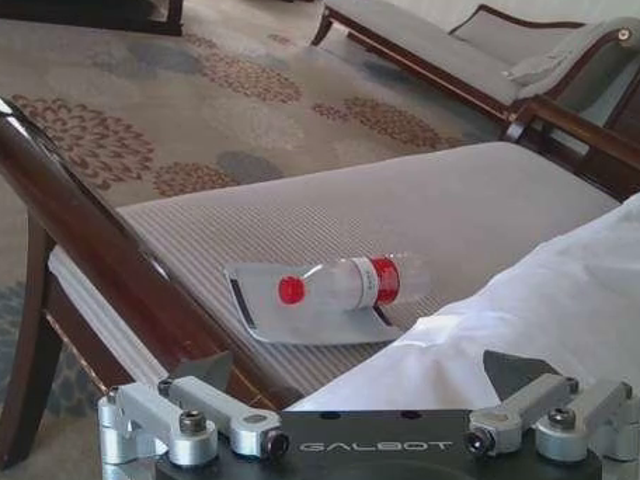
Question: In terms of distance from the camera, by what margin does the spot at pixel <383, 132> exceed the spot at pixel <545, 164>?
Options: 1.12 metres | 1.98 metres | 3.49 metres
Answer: 1.12 metres

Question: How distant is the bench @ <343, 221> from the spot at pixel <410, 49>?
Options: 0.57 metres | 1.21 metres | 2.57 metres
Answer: 2.57 metres

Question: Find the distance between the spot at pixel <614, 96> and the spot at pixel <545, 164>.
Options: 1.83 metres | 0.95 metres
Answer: 1.83 metres

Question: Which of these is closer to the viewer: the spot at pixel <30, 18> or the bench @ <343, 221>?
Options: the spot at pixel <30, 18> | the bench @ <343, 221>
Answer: the bench @ <343, 221>

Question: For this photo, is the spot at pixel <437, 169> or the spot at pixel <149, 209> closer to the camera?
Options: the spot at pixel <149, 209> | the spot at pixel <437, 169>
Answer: the spot at pixel <149, 209>

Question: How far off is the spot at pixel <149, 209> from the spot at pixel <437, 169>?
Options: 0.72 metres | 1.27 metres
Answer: 0.72 metres

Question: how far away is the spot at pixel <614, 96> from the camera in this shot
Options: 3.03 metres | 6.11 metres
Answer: 3.03 metres

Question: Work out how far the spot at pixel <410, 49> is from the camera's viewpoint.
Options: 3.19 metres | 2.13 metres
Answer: 3.19 metres

